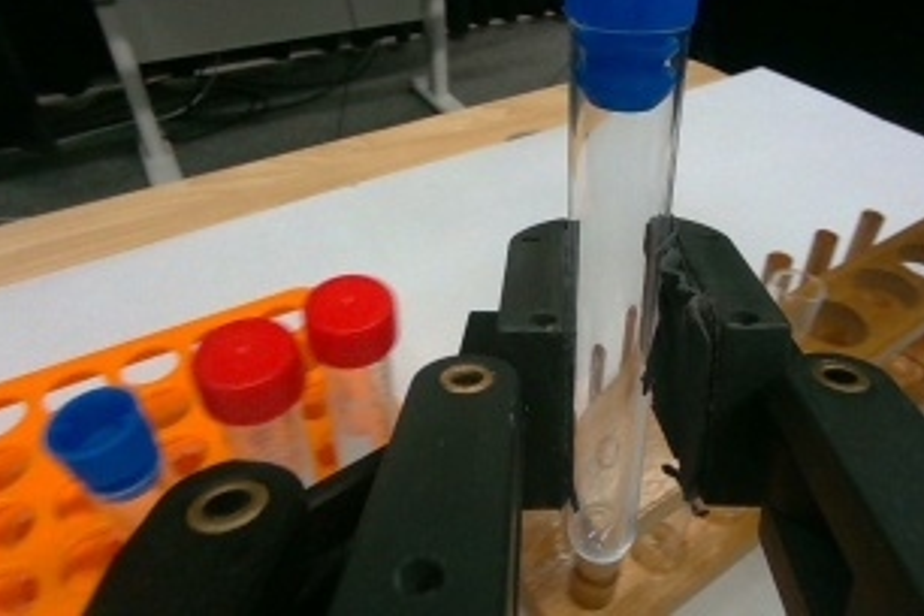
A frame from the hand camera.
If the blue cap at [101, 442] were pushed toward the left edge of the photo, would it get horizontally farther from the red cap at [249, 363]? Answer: Yes.
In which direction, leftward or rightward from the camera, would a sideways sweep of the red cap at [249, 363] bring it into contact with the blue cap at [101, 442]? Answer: Leftward.
